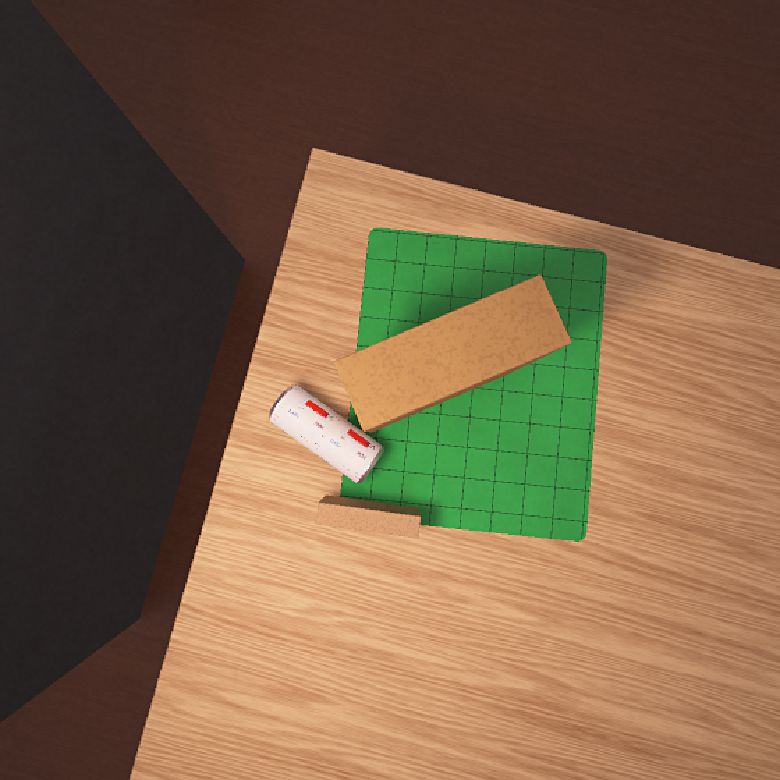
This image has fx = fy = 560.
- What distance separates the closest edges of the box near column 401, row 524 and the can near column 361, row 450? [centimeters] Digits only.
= 2.1
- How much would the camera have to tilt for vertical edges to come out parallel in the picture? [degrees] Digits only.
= 86
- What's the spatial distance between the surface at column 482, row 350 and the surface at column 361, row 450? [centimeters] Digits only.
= 23.0
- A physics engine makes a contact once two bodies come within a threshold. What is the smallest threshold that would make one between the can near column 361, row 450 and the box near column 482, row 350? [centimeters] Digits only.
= 0.5
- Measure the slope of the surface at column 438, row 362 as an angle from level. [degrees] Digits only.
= 0
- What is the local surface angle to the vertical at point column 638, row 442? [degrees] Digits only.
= 90
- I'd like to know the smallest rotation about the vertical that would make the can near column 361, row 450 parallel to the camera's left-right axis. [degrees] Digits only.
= 35
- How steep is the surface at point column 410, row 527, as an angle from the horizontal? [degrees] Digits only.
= 0
